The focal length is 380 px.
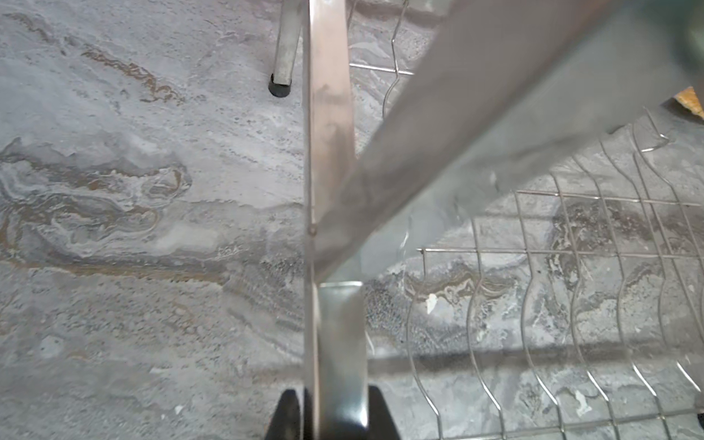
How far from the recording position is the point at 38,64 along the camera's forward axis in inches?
8.89

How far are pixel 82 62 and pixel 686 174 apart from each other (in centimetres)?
52.2

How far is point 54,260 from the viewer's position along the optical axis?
19.9 cm

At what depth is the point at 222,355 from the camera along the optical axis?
0.693 feet

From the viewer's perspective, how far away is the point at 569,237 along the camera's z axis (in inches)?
12.30

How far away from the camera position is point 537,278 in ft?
0.96

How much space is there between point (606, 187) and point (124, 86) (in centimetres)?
39.0

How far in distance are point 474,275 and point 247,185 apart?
0.17 meters

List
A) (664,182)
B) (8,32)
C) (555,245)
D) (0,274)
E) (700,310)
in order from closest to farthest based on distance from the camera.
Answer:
(0,274) → (8,32) → (555,245) → (700,310) → (664,182)

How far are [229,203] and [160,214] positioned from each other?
0.04 m

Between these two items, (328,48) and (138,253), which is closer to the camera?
(328,48)

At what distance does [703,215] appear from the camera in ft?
1.22

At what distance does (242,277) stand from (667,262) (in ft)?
1.14

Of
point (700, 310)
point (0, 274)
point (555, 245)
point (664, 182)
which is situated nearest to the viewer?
point (0, 274)

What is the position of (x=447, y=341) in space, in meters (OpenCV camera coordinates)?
(0.060, 0.072, 0.255)

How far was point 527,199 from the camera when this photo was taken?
31.3 centimetres

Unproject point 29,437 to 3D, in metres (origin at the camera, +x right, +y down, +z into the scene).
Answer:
(-0.152, 0.095, 0.176)

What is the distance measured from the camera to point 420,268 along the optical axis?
264mm

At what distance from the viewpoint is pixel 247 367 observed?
0.21 metres

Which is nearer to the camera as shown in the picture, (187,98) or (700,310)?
(187,98)

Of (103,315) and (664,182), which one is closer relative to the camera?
(103,315)

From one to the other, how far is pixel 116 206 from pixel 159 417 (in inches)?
4.38

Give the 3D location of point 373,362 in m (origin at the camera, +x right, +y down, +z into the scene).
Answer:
(0.012, 0.080, 0.236)
